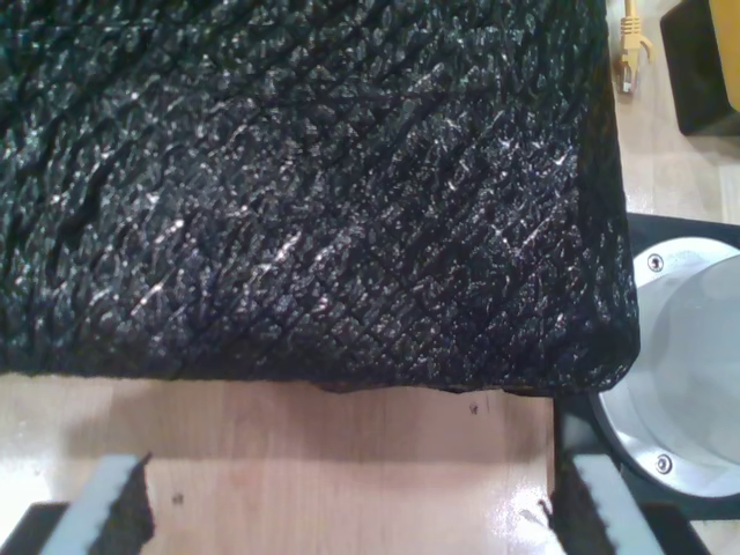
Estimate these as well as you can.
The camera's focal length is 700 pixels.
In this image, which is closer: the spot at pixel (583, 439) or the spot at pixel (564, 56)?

The spot at pixel (564, 56).

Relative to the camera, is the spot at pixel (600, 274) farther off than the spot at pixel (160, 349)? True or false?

True.

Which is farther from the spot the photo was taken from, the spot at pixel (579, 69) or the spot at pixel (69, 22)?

The spot at pixel (579, 69).

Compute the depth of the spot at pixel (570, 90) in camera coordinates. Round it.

About 25 cm.

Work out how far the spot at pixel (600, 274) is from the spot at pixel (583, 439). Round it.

About 12 cm.

